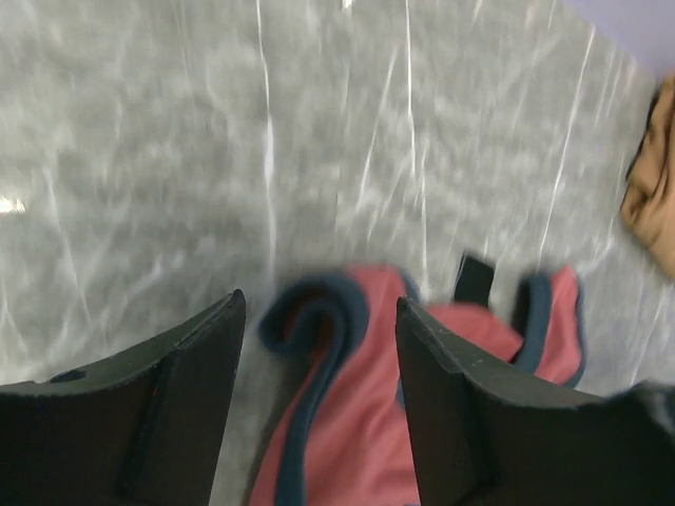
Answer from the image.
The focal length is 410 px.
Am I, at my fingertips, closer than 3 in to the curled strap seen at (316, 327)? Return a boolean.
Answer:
true
